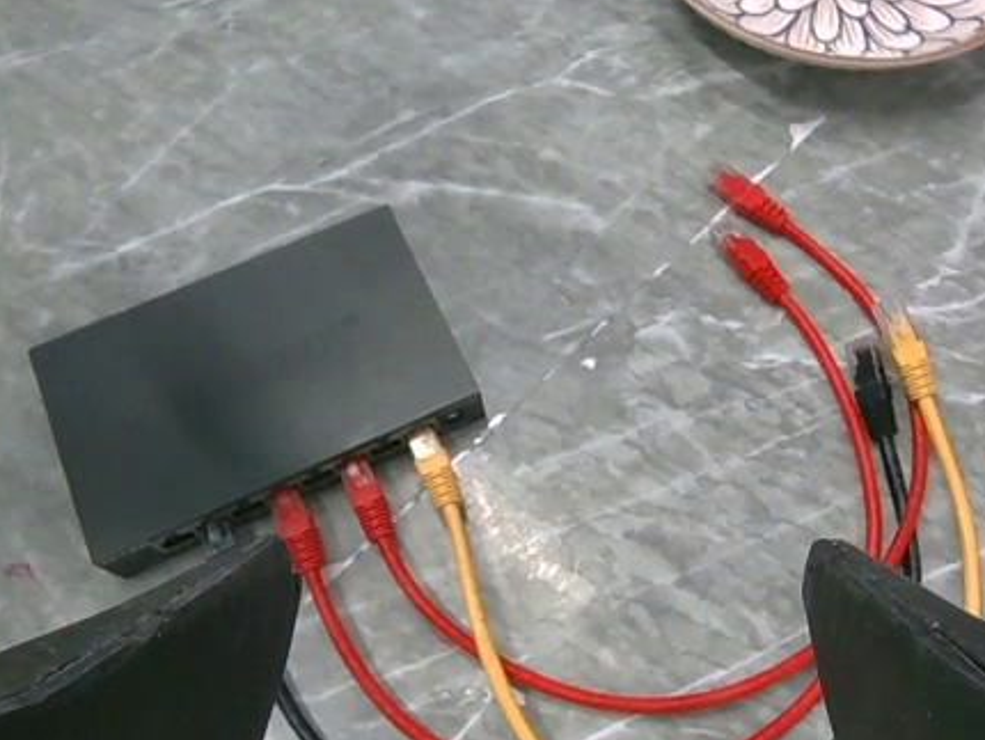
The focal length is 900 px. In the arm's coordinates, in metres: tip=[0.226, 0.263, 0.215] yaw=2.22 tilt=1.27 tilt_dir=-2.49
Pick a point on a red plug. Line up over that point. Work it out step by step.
Red plug: pixel (365, 493)
Going straight down, the gripper lands at: (577, 703)
Gap right in the picture: about -0.083 m
Gap up in the picture: about 0.078 m
Picture right, in the arm's axes = (cos(yaw), sin(yaw)) = (cos(2.22), sin(2.22)) = (-0.605, 0.797)
Picture up, in the arm's axes = (-sin(yaw), cos(yaw)) = (-0.797, -0.605)
Move = gap right * picture right + gap up * picture up = -0.083 * (-0.605, 0.797) + 0.078 * (-0.797, -0.605) = (-0.012, -0.113) m
Goal = tip + move = (0.226, 0.263) + (-0.012, -0.113) = (0.214, 0.150) m
Length of the move = sqrt((-0.012)^2 + (-0.113)^2) = 0.114 m
Already lined up (within 0.02 m)? 0.114 >= 0.02, so no
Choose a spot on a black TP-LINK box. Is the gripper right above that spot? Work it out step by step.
Black TP-LINK box: pixel (243, 383)
Going straight down, the gripper lands at: (577, 703)
Gap right in the picture: about -0.132 m
Gap up in the picture: about 0.120 m
Picture right, in the arm's axes = (cos(yaw), sin(yaw)) = (cos(2.22), sin(2.22)) = (-0.605, 0.797)
Picture up, in the arm's axes = (-sin(yaw), cos(yaw)) = (-0.797, -0.605)
Move = gap right * picture right + gap up * picture up = -0.132 * (-0.605, 0.797) + 0.120 * (-0.797, -0.605) = (-0.016, -0.178) m
Goal = tip + move = (0.226, 0.263) + (-0.016, -0.178) = (0.210, 0.085) m
Length of the move = sqrt((-0.016)^2 + (-0.178)^2) = 0.179 m
Lined up (within 0.02 m)? 0.179 >= 0.02, so no
